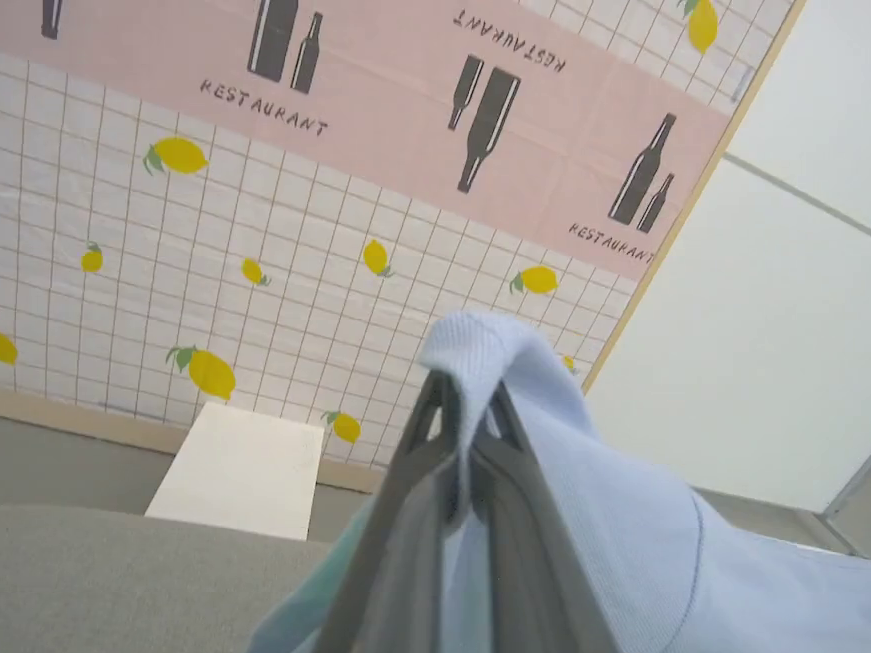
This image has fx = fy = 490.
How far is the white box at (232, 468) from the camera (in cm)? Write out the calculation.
True size ~ 20.6 cm
Endpoints: (174, 458), (315, 483)
Size in the image = sqrt((315 - 174)**2 + (483 - 458)**2) = 143 px
Depth = focal length * true size / size in the image = 490 * 20.6 / 143 = 70.6 cm
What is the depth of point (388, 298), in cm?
79.3
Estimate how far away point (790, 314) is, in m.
1.09
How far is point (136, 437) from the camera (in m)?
0.86
